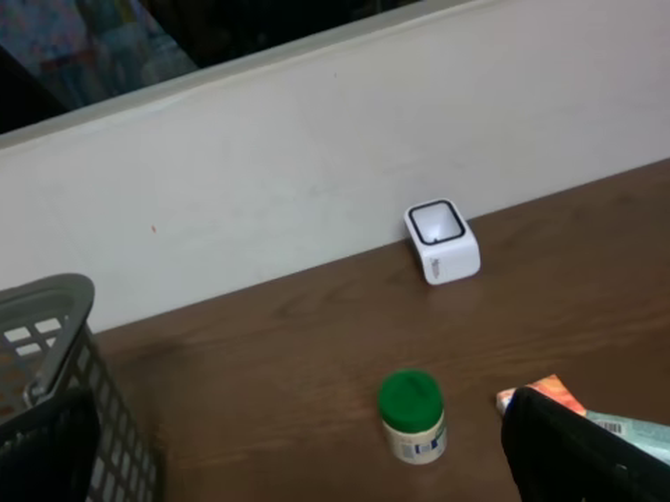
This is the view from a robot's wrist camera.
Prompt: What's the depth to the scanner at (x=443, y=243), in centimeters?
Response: 70.2 cm

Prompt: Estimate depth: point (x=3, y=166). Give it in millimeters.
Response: 638 mm

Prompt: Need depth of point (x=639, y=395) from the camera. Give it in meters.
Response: 0.518 m

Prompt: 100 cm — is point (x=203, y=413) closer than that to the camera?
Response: Yes

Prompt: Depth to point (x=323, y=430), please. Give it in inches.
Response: 21.9 in

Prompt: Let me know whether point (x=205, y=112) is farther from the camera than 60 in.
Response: No

